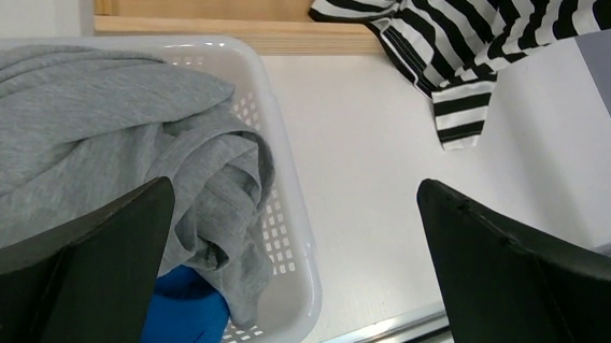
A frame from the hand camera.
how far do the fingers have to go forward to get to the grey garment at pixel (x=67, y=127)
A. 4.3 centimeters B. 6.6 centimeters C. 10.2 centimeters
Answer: B. 6.6 centimeters
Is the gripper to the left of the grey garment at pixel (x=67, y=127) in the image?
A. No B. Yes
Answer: A. No
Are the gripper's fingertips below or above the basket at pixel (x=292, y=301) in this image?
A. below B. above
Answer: B. above
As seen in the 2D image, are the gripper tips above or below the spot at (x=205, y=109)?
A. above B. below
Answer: B. below
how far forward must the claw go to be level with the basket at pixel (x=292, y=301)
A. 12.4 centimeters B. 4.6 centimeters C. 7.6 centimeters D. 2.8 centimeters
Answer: D. 2.8 centimeters
